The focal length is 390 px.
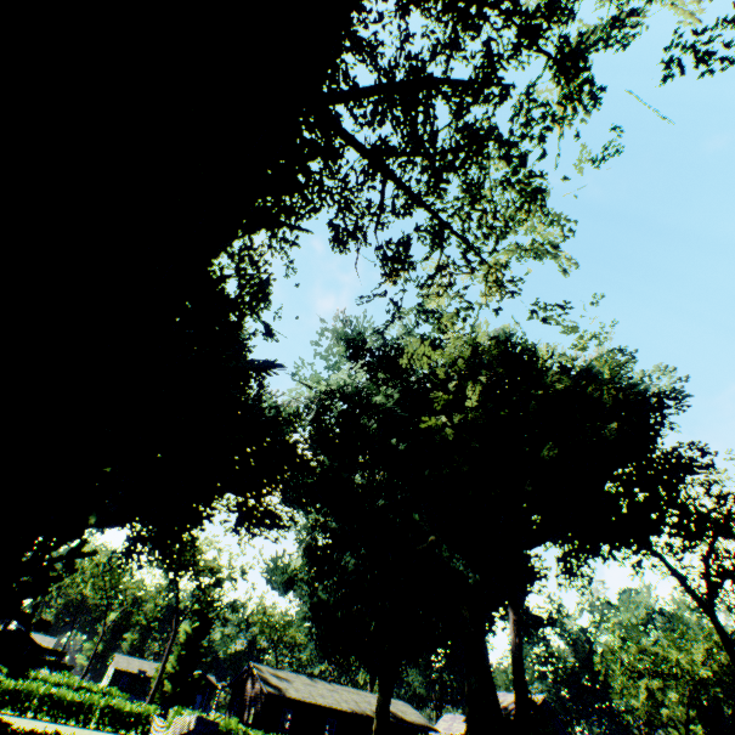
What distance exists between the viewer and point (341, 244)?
8.12 m

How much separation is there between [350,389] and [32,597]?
1010 inches

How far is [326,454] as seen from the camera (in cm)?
3006

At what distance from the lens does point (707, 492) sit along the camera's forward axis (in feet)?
101

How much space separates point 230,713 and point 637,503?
4594 cm

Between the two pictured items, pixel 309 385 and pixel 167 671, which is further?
pixel 167 671

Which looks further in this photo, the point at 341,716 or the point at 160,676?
the point at 160,676

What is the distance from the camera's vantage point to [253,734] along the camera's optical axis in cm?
2910

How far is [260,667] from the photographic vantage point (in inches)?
1614

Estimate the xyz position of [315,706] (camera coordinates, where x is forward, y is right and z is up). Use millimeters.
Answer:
(38546, -5290, -34107)

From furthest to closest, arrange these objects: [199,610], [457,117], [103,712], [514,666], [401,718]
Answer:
[199,610], [401,718], [103,712], [514,666], [457,117]

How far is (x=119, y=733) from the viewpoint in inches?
1174

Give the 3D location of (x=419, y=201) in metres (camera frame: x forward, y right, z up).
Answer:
(8.31, 1.10, 3.52)

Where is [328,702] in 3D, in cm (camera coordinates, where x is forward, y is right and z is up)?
(3876, -396, -3390)

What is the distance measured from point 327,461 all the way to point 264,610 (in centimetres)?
6325

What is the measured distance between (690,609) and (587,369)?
77.3 metres

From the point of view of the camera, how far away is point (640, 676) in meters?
52.5

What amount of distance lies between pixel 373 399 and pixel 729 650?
2586 cm

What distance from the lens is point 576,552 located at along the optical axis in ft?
112

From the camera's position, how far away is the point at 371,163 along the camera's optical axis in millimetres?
6992

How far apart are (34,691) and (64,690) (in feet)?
6.45

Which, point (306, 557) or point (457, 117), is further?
point (306, 557)

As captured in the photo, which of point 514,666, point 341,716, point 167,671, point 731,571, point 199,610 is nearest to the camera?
point 514,666
